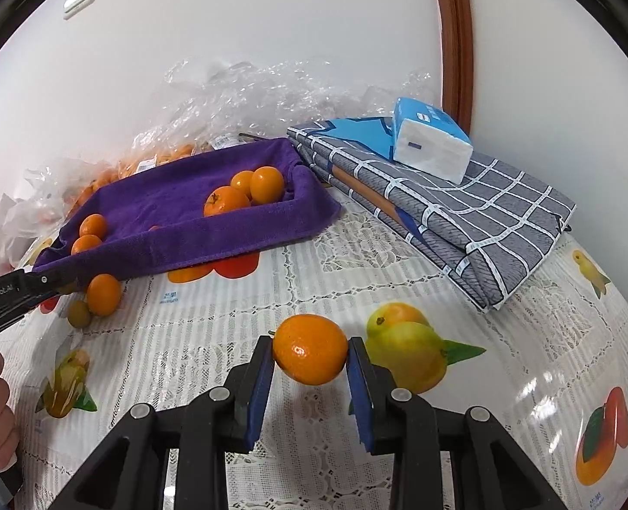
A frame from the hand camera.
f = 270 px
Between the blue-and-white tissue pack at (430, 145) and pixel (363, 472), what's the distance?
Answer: 29.5 cm
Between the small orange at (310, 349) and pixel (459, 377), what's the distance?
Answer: 8.9 cm
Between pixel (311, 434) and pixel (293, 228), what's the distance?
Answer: 15.0 cm
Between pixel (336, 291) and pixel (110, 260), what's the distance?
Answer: 20.1 cm
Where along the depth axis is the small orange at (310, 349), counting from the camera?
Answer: 9.9 cm
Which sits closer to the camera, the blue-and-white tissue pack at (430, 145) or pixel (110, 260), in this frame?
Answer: pixel (110, 260)
